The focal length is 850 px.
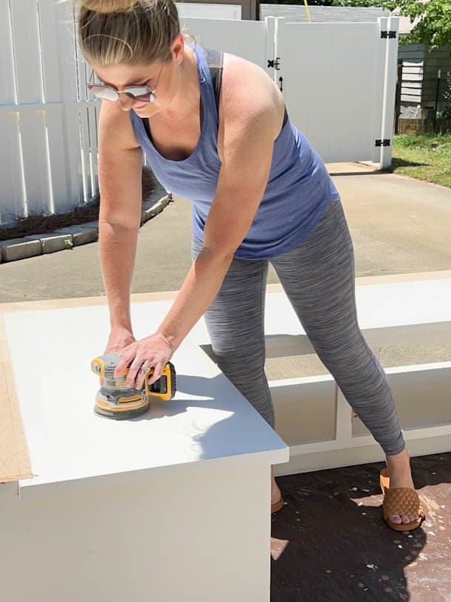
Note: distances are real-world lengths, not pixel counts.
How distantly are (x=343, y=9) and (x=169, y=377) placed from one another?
14.0m

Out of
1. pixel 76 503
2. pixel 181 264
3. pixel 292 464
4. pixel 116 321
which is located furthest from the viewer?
pixel 181 264

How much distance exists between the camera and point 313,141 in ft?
36.6

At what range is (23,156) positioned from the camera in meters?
6.84

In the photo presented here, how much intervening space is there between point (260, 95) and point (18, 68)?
5.23 m

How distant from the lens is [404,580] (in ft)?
7.59

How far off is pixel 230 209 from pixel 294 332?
966 millimetres

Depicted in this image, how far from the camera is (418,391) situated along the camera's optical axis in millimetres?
3279

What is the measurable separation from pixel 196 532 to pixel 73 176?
5909 mm

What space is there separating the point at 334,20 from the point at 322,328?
13.5 meters

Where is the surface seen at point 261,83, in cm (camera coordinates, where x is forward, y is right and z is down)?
(192, 8, -49)

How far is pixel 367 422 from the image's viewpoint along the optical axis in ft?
8.42

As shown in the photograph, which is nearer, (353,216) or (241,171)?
(241,171)

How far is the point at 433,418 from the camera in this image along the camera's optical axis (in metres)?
3.03

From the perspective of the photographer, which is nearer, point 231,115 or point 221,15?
point 231,115

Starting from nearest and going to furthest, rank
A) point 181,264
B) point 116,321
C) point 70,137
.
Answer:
point 116,321 < point 181,264 < point 70,137

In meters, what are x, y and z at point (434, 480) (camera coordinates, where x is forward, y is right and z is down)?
(2.88, 0.72, 0.62)

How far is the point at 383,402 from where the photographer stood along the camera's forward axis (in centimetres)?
253

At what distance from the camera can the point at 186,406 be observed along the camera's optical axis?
6.90 ft

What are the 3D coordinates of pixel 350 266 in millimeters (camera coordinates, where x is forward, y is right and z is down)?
(2390, 353, -97)

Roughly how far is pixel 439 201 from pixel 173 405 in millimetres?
7280

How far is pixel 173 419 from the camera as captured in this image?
6.62 ft

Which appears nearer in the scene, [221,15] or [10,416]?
[10,416]
